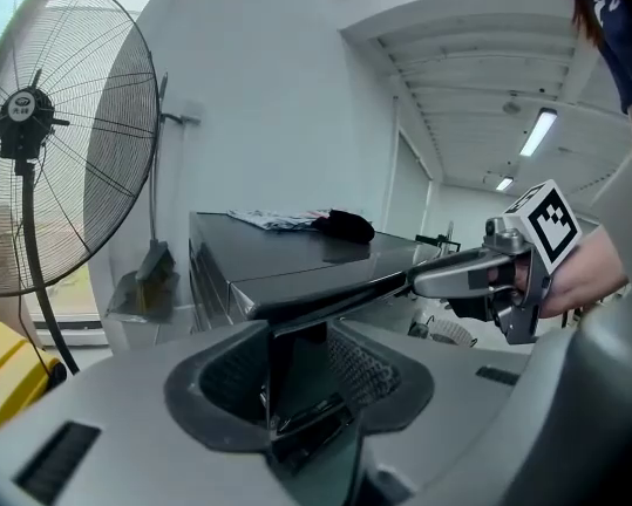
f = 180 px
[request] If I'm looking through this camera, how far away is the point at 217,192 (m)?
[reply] about 0.699 m
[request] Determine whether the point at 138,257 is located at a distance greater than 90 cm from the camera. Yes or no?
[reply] no
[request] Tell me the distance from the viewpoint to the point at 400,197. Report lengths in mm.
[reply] about 2869 mm
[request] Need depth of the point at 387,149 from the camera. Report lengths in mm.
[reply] about 1846 mm
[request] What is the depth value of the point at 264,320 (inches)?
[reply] about 4.0 in
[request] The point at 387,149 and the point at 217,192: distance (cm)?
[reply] about 198.8 cm
